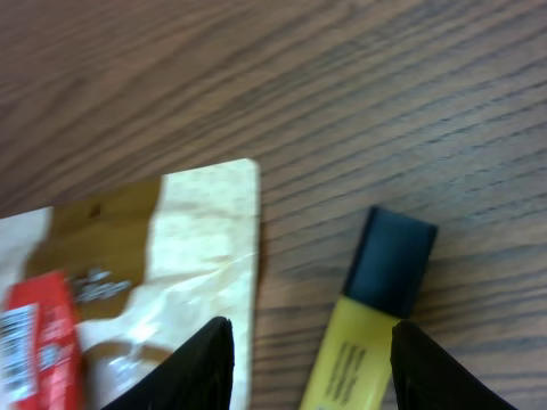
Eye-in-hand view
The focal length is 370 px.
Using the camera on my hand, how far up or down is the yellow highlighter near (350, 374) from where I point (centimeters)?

Move 3.2 cm down.

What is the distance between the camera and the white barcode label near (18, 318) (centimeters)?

It's roughly 14.0 cm from the lens.

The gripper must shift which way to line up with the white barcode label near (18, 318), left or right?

My answer: left.

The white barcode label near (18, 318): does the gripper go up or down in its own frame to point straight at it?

Shift down.

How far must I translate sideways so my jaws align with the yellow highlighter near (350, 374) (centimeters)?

1.2 cm right, more or less.

